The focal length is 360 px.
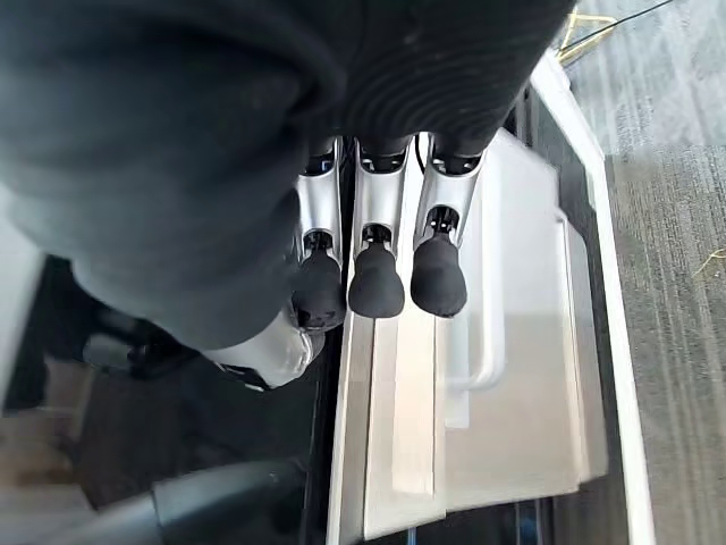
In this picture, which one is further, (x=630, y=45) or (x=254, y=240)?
(x=630, y=45)

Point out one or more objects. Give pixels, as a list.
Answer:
- silver door [499,375]

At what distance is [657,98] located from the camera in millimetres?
622

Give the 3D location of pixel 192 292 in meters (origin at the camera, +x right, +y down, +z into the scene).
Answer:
(-0.029, 0.000, 0.068)

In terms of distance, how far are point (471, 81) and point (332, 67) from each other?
0.03 metres

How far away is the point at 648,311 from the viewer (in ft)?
1.90

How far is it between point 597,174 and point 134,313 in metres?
0.77

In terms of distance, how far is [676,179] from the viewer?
581mm

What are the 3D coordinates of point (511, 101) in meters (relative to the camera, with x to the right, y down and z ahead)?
(0.033, -0.038, 0.072)

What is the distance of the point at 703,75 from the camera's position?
1.873 ft

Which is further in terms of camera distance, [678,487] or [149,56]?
[678,487]

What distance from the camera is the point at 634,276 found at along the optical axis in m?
0.60

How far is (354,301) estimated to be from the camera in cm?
11.5

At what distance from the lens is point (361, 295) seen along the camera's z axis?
4.47 inches

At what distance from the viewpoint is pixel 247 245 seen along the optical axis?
0.06 m

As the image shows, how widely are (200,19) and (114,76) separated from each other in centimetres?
1.1

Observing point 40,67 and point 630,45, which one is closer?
point 40,67

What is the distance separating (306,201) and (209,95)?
0.07 meters
